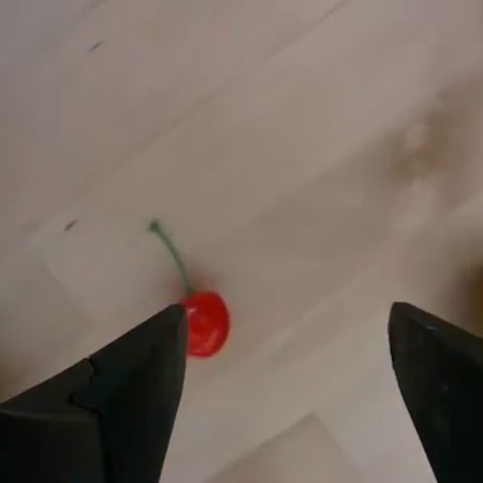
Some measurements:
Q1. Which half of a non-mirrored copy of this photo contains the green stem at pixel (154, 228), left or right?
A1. Left

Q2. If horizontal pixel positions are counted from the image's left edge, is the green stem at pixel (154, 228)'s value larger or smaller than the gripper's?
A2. Smaller

